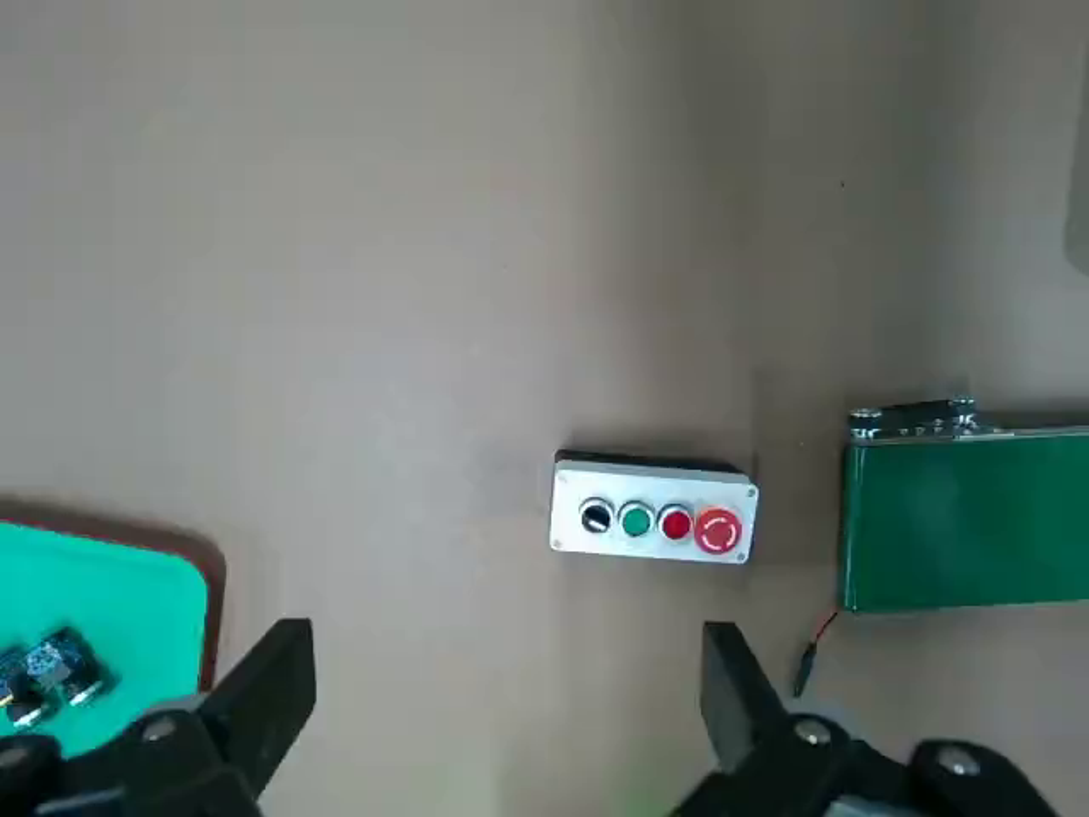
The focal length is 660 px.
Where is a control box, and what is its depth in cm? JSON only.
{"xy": [654, 509], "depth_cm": 54.9}
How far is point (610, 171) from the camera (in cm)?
56.2
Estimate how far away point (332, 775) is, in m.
0.675
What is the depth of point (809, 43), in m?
0.543
